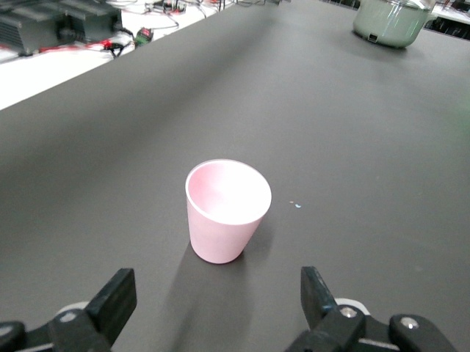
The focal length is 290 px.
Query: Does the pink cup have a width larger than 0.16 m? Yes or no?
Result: No
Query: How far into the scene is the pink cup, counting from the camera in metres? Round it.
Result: 0.29 m
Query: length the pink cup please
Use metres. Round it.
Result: 0.10 m
